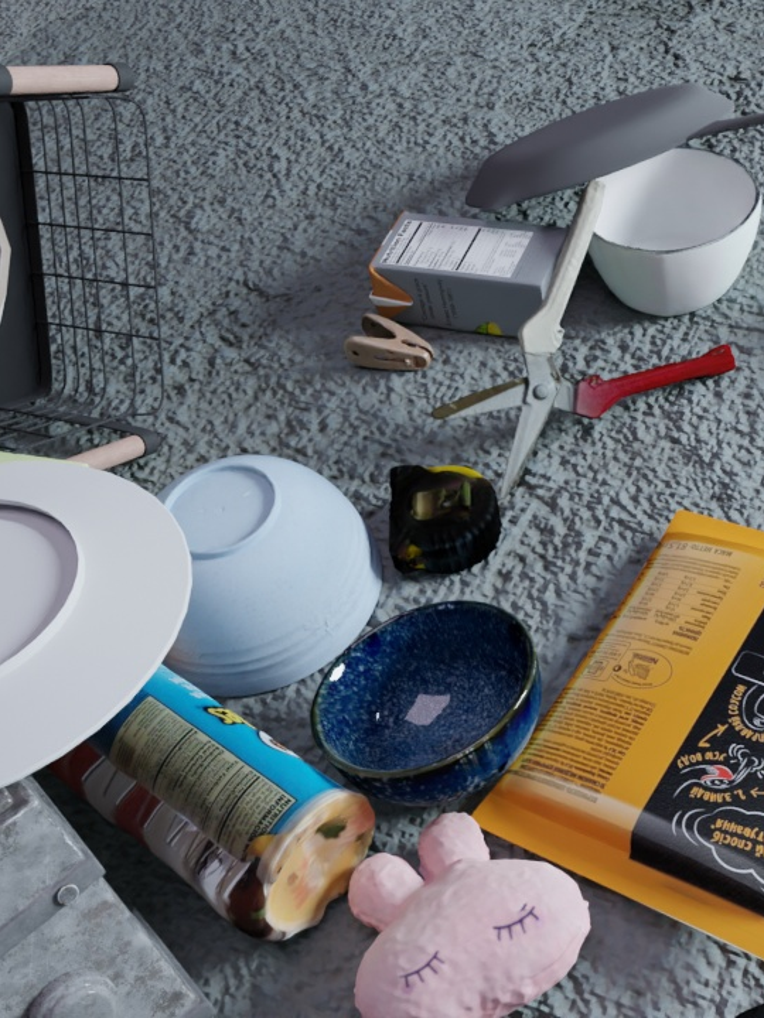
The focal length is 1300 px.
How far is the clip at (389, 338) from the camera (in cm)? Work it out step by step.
Edges: (344, 348), (432, 348)
True span ≈ 5.9 cm
Span in the image = 432 − 344 = 88 px
Depth = focal length × true span / span in the image = 1300 × 5.9 / 88 = 87.2 cm
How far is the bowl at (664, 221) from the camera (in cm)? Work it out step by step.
Edges: (593, 232), (757, 232)
True span ≈ 10.8 cm
Span in the image = 757 − 593 = 164 px
Depth = focal length × true span / span in the image = 1300 × 10.8 / 164 = 85.6 cm
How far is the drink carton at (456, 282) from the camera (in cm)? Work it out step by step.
Edges: (371, 262), (550, 285)
True span ≈ 12.2 cm
Span in the image = √((550 − 371)² + (285 − 262)²) = 180 px
Depth = focal length × true span / span in the image = 1300 × 12.2 / 180 = 88.1 cm
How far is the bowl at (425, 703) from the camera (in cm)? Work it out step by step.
Edges: (310, 705), (541, 705)
True span ≈ 11.2 cm
Span in the image = 541 − 310 = 231 px
Depth = focal length × true span / span in the image = 1300 × 11.2 / 231 = 63.0 cm
